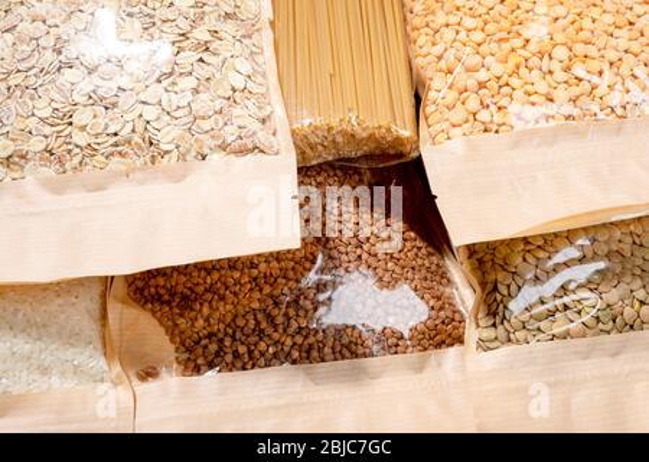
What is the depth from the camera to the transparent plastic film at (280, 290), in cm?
39.3
